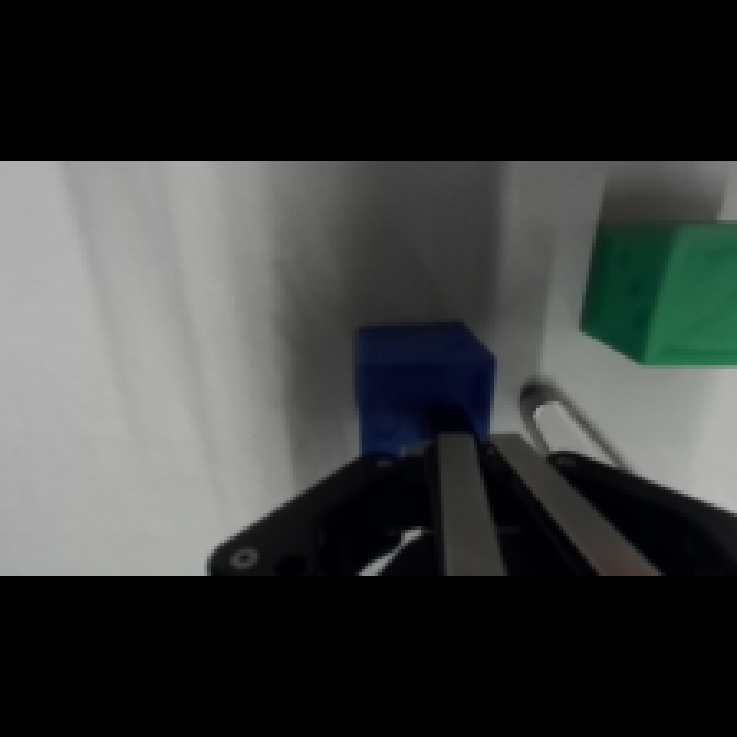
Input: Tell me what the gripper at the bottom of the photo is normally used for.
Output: It is used for grasping and moving objects.
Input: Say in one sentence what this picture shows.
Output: It shows a close view of a gripper at a blue block, with a green block nearby on a whitish surface.
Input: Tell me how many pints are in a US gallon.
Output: Eight pints
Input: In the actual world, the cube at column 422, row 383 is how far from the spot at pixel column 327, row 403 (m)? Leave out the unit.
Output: 0.07
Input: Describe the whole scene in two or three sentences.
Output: A dark gripper reaches in from the bottom of the view towards a blue block on a pale surface. A green block sits off to the right, partly cut off by the edge of the picture. Soft shadows fall across the surface, and black bands fill the top and bottom of the image.
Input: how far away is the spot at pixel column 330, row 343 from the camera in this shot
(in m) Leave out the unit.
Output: 0.21
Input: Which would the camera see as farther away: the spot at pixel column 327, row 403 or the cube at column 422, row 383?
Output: spot at pixel column 327, row 403
